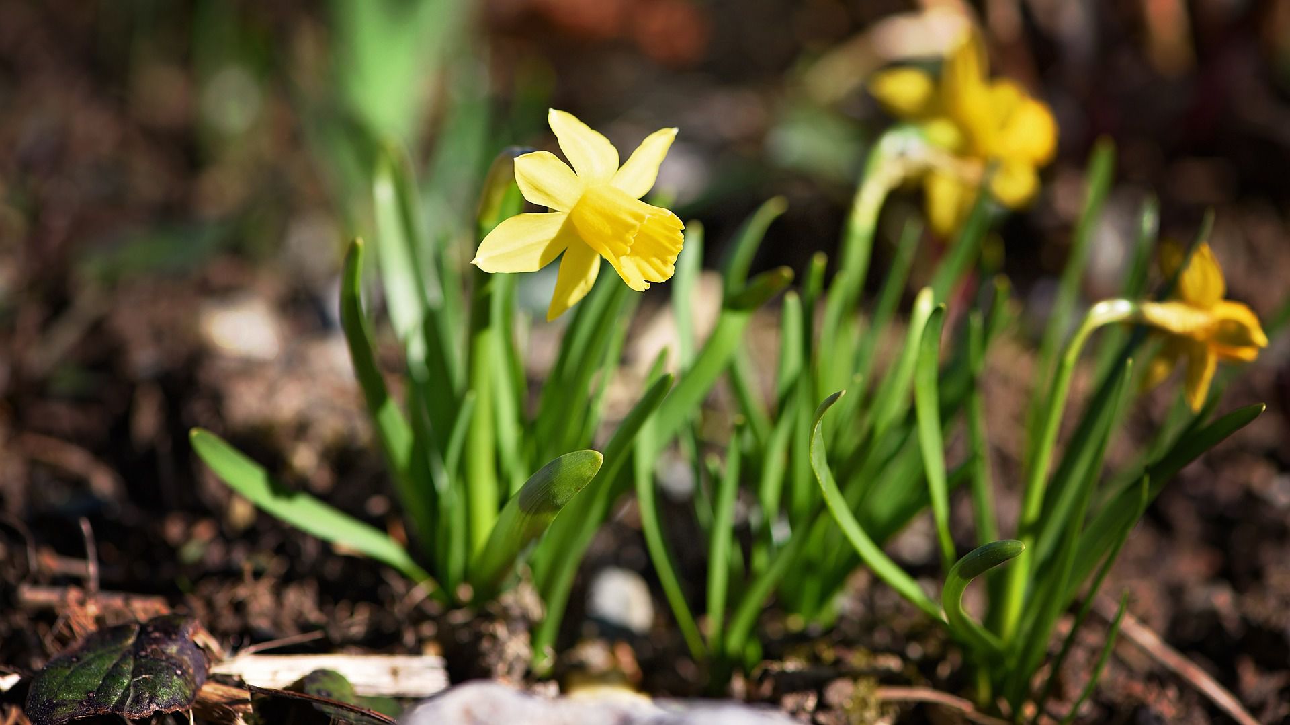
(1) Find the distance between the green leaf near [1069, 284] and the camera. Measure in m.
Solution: Its depth is about 0.337 meters.
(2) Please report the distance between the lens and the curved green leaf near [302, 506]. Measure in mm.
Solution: It's roughly 284 millimeters from the lens.
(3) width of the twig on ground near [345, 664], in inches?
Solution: It's about 0.4 inches across.
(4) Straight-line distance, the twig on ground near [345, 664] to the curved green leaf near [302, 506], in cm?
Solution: About 4.1 centimeters, straight-line.
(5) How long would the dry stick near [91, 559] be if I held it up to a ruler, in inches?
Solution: Maybe 0.8 inches.
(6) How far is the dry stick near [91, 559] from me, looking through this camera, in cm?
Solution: The dry stick near [91, 559] sits about 29.8 centimeters away.
